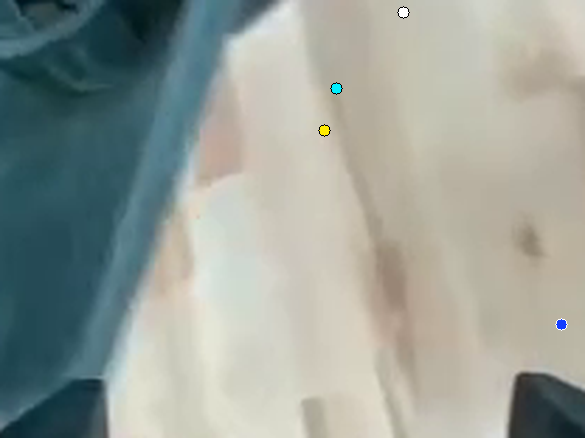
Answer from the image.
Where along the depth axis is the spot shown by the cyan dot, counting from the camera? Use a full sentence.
The spot shown by the cyan dot has a depth from the camera of 48.6 cm.
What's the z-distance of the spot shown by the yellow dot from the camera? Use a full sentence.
Measured from the camera, the spot shown by the yellow dot is 48.3 cm away.
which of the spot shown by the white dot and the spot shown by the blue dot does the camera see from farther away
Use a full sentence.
Of the spot shown by the white dot and the spot shown by the blue dot, the more remote from the camera is the spot shown by the white dot.
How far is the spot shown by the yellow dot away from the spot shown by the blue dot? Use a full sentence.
The 3D distance between the spot shown by the yellow dot and the spot shown by the blue dot comes to 15.6 cm.
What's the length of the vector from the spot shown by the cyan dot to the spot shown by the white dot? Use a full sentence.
distance from the spot shown by the cyan dot to the spot shown by the white dot is roughly 5.1 cm
